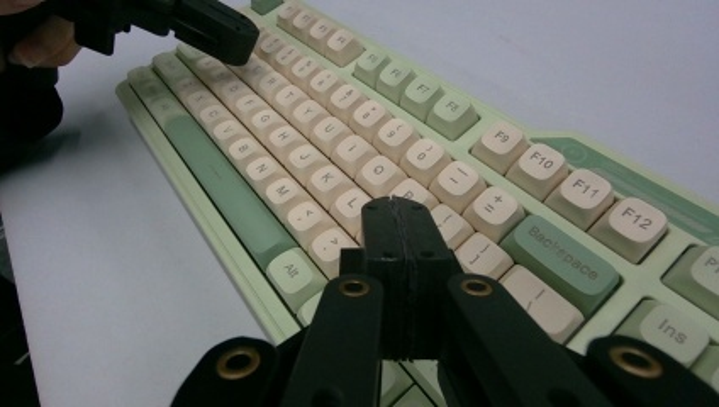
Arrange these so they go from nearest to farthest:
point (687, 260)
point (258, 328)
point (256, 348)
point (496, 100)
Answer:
point (256, 348) < point (687, 260) < point (258, 328) < point (496, 100)

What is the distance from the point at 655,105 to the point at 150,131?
28.6 cm

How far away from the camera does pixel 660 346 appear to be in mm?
106

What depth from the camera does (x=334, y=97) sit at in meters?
0.191

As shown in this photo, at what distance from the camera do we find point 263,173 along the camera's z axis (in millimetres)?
173

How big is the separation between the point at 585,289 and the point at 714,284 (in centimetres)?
3.6

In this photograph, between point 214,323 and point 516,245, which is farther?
point 214,323

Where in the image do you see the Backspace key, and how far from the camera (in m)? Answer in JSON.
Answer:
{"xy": [562, 250], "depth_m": 0.126}

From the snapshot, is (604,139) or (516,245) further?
(604,139)

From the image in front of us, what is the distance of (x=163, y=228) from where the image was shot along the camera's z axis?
0.659 ft

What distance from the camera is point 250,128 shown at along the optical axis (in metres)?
0.199

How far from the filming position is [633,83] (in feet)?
0.694

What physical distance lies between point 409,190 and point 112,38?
17.5 cm

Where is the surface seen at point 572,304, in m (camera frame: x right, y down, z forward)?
(0.071, 0.033, 0.122)

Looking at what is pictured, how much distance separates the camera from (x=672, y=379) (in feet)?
0.160

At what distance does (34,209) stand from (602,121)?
336 millimetres

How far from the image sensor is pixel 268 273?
5.75 inches

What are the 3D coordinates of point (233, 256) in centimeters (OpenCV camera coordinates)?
(-5.3, 2.3, 15.8)
